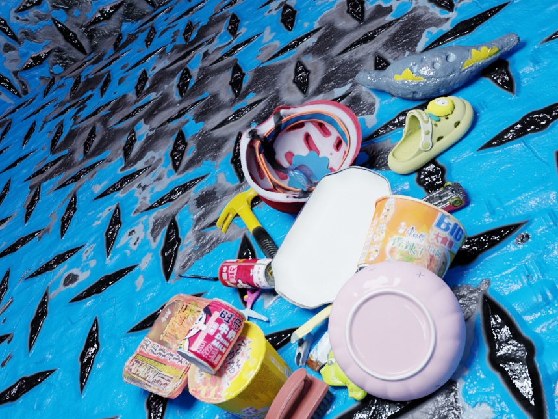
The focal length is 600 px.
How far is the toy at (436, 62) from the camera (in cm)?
121.1
